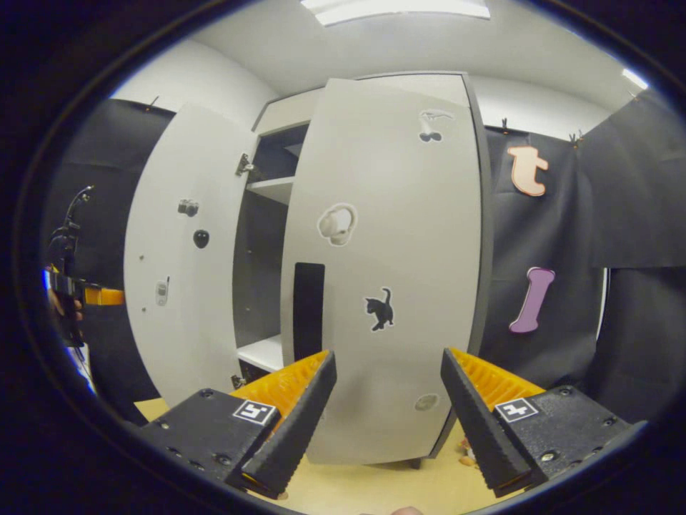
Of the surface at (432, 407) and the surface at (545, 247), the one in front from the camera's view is the surface at (432, 407).
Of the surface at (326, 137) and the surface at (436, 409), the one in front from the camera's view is the surface at (436, 409).
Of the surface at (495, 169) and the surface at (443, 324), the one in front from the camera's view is the surface at (443, 324).
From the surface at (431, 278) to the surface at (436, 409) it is 24.9 centimeters.
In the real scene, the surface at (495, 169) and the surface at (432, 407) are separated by 88.6 centimeters, point to point.
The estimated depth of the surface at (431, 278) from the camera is 28.3 centimeters.
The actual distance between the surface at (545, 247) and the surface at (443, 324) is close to 64.8 centimeters.
